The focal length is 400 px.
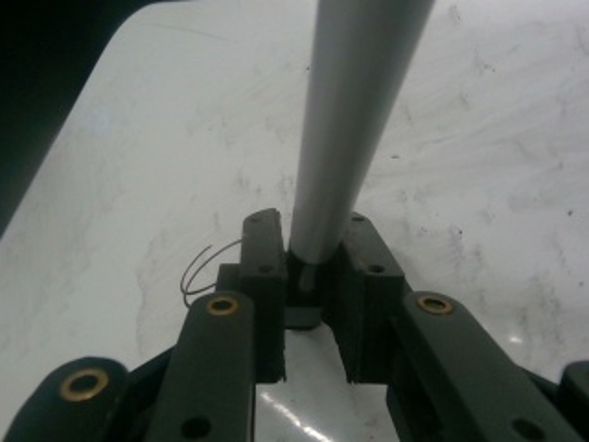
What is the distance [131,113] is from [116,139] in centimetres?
1.5

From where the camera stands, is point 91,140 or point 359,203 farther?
point 91,140

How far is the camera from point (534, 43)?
4.65 inches

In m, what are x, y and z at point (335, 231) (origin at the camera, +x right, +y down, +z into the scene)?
(0.008, 0.002, 0.077)

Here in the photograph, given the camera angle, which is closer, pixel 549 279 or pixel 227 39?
pixel 549 279

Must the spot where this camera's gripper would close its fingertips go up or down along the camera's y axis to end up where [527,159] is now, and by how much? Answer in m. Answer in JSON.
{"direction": "up", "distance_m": 0.022}

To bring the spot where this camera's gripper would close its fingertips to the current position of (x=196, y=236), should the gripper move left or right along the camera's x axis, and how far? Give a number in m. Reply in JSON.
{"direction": "left", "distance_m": 0.039}

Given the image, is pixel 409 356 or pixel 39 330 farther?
pixel 39 330

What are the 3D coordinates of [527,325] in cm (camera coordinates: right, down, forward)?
(5.2, 2.4, 9.3)

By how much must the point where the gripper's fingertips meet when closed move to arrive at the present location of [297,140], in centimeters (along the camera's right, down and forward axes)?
(0.0, -3.5, 3.2)

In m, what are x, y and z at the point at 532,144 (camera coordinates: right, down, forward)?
(0.062, -0.020, 0.108)

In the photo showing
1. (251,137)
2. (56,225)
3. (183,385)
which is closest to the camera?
(183,385)

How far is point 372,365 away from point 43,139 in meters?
0.30

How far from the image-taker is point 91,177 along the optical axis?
20.0cm

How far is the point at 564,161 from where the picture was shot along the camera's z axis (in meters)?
0.10

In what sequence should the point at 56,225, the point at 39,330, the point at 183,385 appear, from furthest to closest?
the point at 56,225 → the point at 39,330 → the point at 183,385

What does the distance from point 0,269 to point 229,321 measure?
21.4cm

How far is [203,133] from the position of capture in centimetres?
17.1

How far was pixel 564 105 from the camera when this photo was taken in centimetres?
10.8

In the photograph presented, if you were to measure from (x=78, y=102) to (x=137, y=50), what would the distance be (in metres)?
0.05

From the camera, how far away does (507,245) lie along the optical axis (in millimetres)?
102

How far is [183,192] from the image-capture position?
16.3cm

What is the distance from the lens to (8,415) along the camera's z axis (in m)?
0.17

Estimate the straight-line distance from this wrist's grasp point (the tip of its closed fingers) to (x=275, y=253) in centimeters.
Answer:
2.9

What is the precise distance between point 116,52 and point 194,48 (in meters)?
0.07

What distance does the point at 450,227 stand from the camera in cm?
11.0

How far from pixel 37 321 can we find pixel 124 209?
6.8 cm
